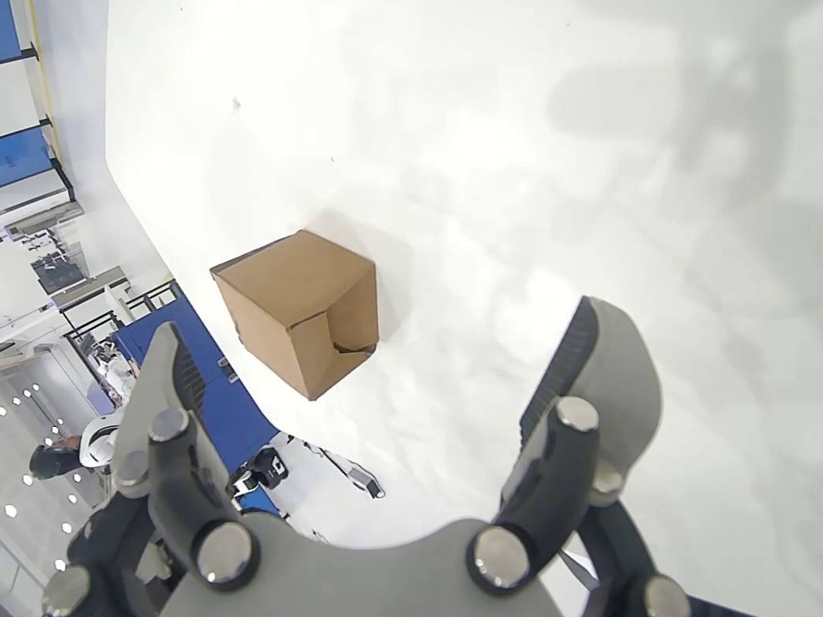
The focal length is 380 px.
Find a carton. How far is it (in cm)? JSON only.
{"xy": [292, 296], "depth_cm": 24.8}
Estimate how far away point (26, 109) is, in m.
3.712
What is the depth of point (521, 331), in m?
0.206
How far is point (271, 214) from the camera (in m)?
0.329
